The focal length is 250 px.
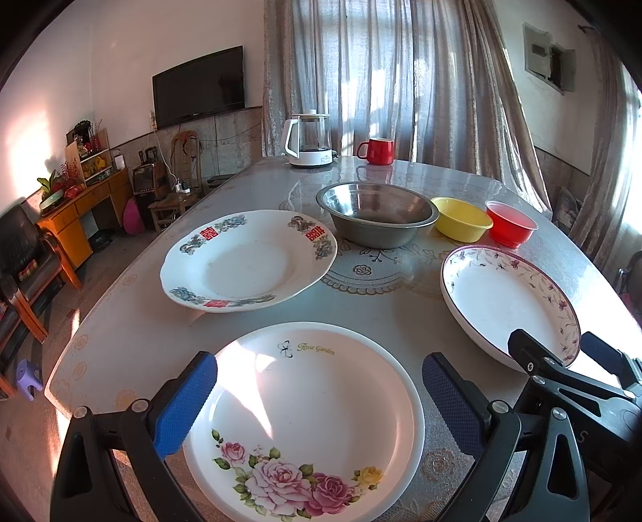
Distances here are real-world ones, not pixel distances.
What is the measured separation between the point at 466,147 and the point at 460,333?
6.087 ft

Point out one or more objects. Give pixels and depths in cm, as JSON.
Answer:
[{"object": "rose plate", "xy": [305, 418], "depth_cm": 14.7}, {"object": "table", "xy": [133, 333], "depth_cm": 20.3}]

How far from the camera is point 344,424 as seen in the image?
0.141m

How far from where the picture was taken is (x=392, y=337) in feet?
0.677

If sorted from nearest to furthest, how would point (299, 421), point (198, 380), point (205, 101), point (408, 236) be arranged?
1. point (198, 380)
2. point (299, 421)
3. point (408, 236)
4. point (205, 101)

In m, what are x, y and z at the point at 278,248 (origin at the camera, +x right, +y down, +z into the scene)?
(-0.052, -0.040, 0.309)

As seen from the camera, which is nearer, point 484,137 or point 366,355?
point 366,355

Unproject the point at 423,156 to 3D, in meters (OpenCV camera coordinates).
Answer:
(0.822, -0.974, 1.649)

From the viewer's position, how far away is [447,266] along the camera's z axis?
0.243 m

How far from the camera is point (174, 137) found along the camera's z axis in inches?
68.71

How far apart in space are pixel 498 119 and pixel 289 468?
2077 mm

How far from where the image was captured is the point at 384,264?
0.956 ft

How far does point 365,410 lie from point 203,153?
7.934 feet

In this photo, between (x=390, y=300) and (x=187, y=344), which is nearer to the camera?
(x=187, y=344)

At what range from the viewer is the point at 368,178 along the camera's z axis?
0.584 metres

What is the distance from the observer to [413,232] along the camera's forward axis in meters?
0.280

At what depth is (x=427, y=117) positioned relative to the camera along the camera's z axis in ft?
4.715

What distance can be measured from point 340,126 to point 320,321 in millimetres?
1820
